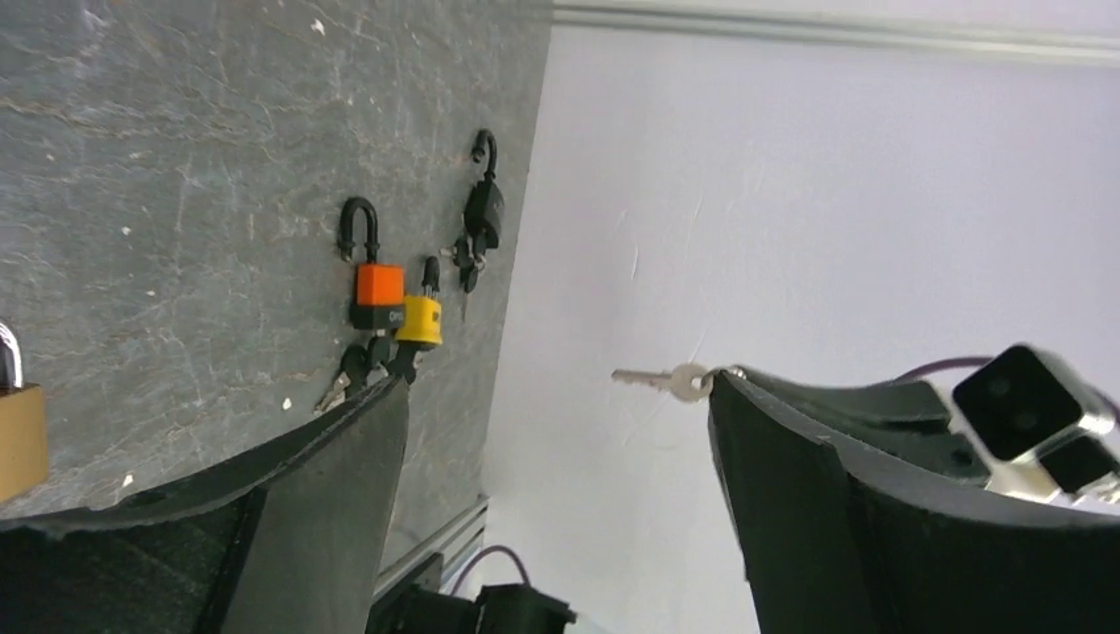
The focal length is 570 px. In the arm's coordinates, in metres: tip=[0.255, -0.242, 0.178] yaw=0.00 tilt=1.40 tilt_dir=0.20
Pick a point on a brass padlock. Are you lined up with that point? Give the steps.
Brass padlock: pixel (21, 396)
Where the gripper would land if lowered vertically: (5, 319)
Error right in the image ≈ -0.015 m, ignoring height (the point only appears right of the landing spot because of the viewpoint)
Error up in the image ≈ -0.016 m
Image right, in the arm's axes = (cos(yaw), sin(yaw)) = (cos(0.00), sin(0.00)) = (1.000, 0.000)
Image up, in the arm's axes = (-sin(yaw), cos(yaw)) = (0.000, 1.000)
Move = error right * image right + error up * image up = -0.015 * (1.000, 0.000) + (-0.016) * (0.000, 1.000) = (-0.015, -0.016) m
Goal = tip + move = (0.255, -0.242) + (-0.015, -0.016) = (0.240, -0.258) m
Distance to move = sqrt((-0.015)^2 + (-0.016)^2) = 0.022 m
Lined up (within 0.02 m)? 0.022 >= 0.02, so no
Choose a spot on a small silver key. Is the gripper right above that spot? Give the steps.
Small silver key: pixel (686, 382)
Where the gripper would land if lowered vertically: (5, 319)
Error right in the image ≈ 0.046 m
Error up in the image ≈ -0.037 m
Image right, in the arm's axes = (cos(yaw), sin(yaw)) = (cos(0.00), sin(0.00)) = (1.000, 0.000)
Image up, in the arm's axes = (-sin(yaw), cos(yaw)) = (0.000, 1.000)
Move = error right * image right + error up * image up = 0.046 * (1.000, 0.000) + (-0.037) * (0.000, 1.000) = (0.046, -0.037) m
Goal = tip + move = (0.255, -0.242) + (0.046, -0.037) = (0.301, -0.279) m
Distance to move = sqrt(0.046^2 + (-0.037)^2) = 0.059 m
Lined up (within 0.02 m)? 0.059 >= 0.02, so no
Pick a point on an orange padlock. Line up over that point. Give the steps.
Orange padlock: pixel (379, 280)
Where the gripper would land if lowered vertically: (5, 319)
Error right in the image ≈ 0.176 m
Error up in the image ≈ -0.106 m, ignoring height (the point only appears above the landing spot because of the viewpoint)
Image right, in the arm's axes = (cos(yaw), sin(yaw)) = (cos(0.00), sin(0.00)) = (1.000, 0.000)
Image up, in the arm's axes = (-sin(yaw), cos(yaw)) = (0.000, 1.000)
Move = error right * image right + error up * image up = 0.176 * (1.000, 0.000) + (-0.106) * (0.000, 1.000) = (0.176, -0.106) m
Goal = tip + move = (0.255, -0.242) + (0.176, -0.106) = (0.431, -0.348) m
Distance to move = sqrt(0.176^2 + (-0.106)^2) = 0.205 m
Lined up to begin with (within 0.02 m)? 0.205 >= 0.02, so no
